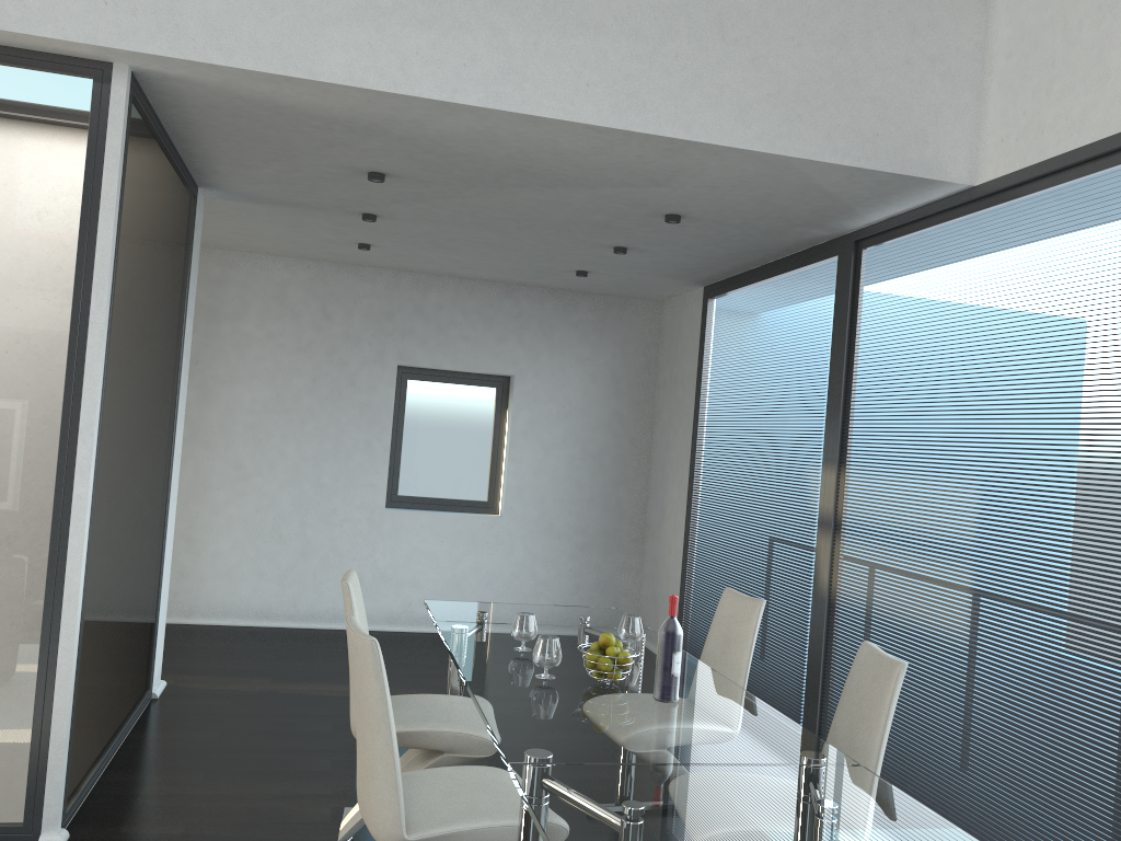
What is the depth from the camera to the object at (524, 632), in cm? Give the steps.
Edges: (524, 611), (524, 652)
Actual size across the view ~ 15.1 cm
Apparent size = 652 - 611 = 41 px
Focal length ~ 970 px
Depth = focal length * actual size / apparent size = 970 * 15.1 / 41 = 357.2 cm
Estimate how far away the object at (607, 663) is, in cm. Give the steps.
Edges: (583, 661), (635, 661)
Actual size across the view ~ 17.1 cm
Apparent size = 635 - 583 = 52 px
Depth = focal length * actual size / apparent size = 970 * 17.1 / 52 = 319.0 cm
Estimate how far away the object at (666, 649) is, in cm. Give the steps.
Edges: (674, 595), (666, 702)
Actual size across the view ~ 33.7 cm
Apparent size = sqrt((674 - 666)**2 + (702 - 595)**2) = 107 px
Depth = focal length * actual size / apparent size = 970 * 33.7 / 107 = 305.5 cm
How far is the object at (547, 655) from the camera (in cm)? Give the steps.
Edges: (546, 635), (546, 680)
Actual size across the view ~ 14.7 cm
Apparent size = 680 - 635 = 45 px
Depth = focal length * actual size / apparent size = 970 * 14.7 / 45 = 316.9 cm
